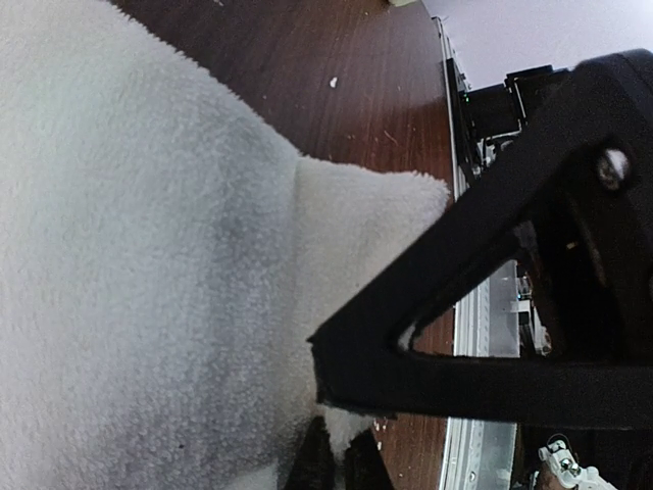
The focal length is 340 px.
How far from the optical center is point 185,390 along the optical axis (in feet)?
0.209

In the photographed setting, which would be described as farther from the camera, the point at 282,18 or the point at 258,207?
the point at 282,18

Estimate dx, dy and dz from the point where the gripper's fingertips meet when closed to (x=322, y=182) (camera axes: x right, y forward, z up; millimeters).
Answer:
(-5, 8, 75)

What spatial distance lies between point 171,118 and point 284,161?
4.0 cm

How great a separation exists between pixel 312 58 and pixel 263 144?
0.220ft

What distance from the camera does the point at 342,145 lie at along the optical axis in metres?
0.143

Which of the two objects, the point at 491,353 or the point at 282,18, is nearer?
the point at 282,18

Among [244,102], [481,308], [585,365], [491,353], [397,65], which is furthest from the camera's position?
[491,353]

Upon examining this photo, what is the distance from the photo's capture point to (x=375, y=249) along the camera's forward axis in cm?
9.8

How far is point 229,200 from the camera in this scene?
0.082 metres

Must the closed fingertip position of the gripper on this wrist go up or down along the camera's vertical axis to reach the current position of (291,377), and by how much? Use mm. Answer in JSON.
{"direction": "up", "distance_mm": 19}

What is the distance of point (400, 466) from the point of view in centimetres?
15.4

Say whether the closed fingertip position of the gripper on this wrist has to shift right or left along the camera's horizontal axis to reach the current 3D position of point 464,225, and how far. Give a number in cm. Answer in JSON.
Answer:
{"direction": "right", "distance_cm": 1.9}

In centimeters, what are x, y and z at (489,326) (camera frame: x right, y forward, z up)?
(17.5, 35.8, -8.0)

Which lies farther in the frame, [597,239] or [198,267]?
[198,267]

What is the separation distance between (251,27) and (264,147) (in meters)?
0.052

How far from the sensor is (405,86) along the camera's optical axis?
0.233 metres

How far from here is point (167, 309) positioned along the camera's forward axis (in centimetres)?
6.4

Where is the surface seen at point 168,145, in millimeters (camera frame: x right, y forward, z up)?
(-36, 66, 24)

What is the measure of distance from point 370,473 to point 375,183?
0.259 feet

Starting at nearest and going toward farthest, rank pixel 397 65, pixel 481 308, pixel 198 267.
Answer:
pixel 198 267
pixel 397 65
pixel 481 308

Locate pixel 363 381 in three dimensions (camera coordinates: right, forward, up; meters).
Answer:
(0.005, 0.057, -0.022)

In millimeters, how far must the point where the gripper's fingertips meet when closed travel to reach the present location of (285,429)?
17

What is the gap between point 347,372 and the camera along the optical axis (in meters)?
0.058

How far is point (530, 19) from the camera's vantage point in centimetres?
41.4

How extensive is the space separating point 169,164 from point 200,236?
0.017 m
